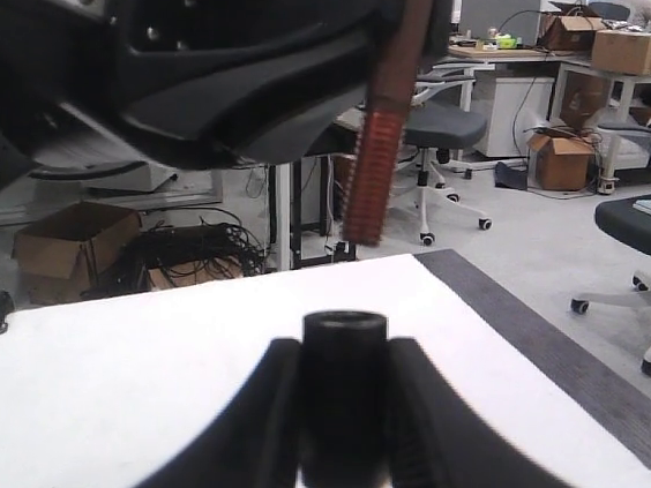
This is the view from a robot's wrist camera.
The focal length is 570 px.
Given the monitor at (498, 17) and the point at (428, 363), return the one farther from the camera.
=> The monitor at (498, 17).
Let me know the depth of the point at (616, 181). Use centimeters. A rough figure will do. Say it as you would aloud.
=> Three hundred five centimetres.
Say which is more distant from the camera: the point at (199, 134) or the point at (254, 252).
=> The point at (254, 252).
What's the depth of the point at (13, 104) in this frame, in centimeters? A rough figure will do. Say it as you would aloud.
=> Seventeen centimetres.
I need to know which is nearer the camera, the point at (94, 333) or the point at (365, 348).
=> The point at (365, 348).
Estimate how far the point at (254, 252) lies from the monitor at (498, 17) in the physical scene. Use centimeters. A rough figure will do. Say it as you would aloud.
=> Two hundred twenty-six centimetres.
